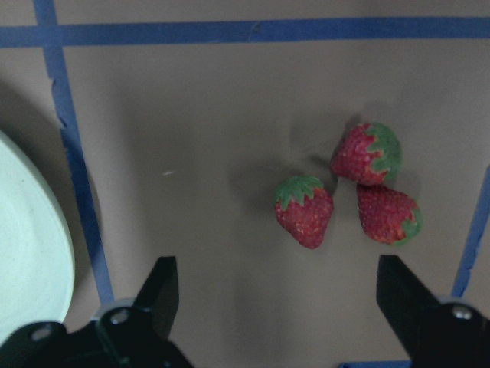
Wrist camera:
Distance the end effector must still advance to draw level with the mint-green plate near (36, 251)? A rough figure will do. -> About 0.05 m
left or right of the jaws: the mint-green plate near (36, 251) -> Left
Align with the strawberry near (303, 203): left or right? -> Right
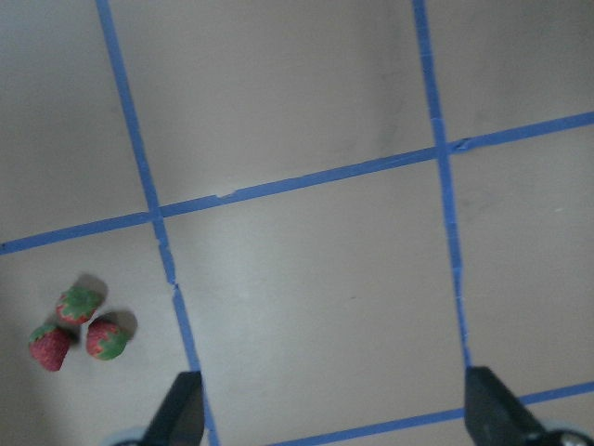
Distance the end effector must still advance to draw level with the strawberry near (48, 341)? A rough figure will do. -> About 0.19 m
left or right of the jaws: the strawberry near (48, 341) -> Left
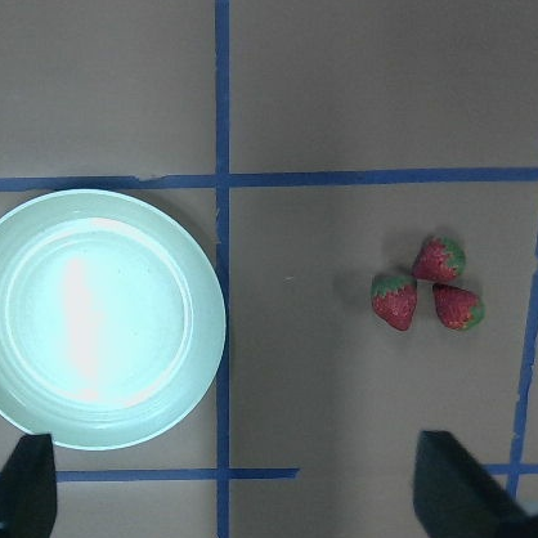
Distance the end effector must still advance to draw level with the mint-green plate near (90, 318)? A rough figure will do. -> About 0.30 m
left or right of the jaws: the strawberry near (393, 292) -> Right
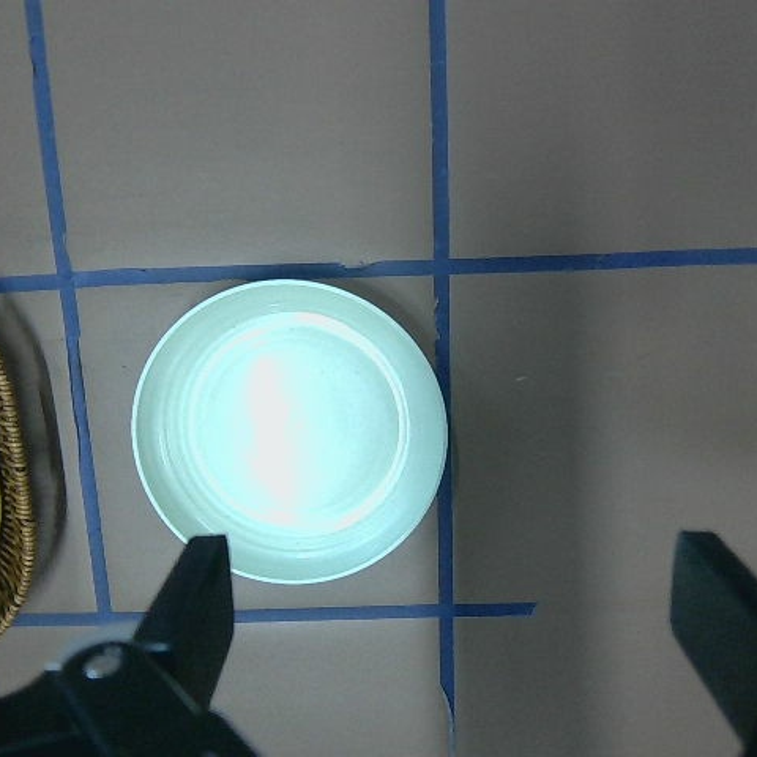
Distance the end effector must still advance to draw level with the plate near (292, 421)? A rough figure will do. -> About 0.31 m
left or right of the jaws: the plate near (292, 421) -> Left
